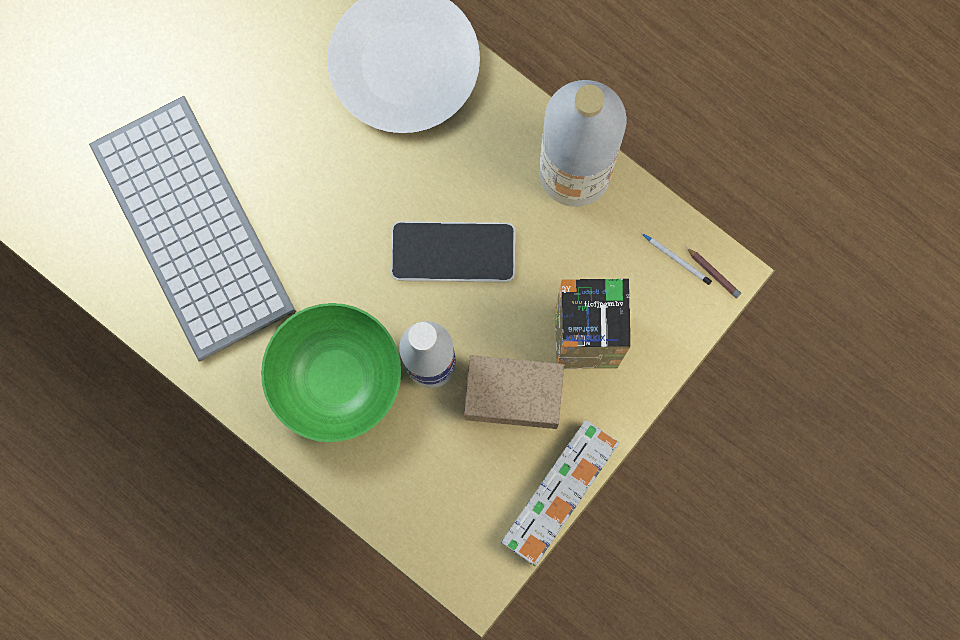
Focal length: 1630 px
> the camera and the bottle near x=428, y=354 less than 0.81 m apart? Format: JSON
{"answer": false}
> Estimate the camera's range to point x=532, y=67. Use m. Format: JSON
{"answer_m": 2.76}
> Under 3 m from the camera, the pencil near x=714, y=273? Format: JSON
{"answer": true}
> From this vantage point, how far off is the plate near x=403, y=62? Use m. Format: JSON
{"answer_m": 2.00}
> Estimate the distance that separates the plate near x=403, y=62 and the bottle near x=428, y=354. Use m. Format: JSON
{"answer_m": 0.43}
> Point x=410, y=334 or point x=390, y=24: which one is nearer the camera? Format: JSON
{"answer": "point x=410, y=334"}
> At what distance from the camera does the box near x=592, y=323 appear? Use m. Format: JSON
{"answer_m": 1.75}
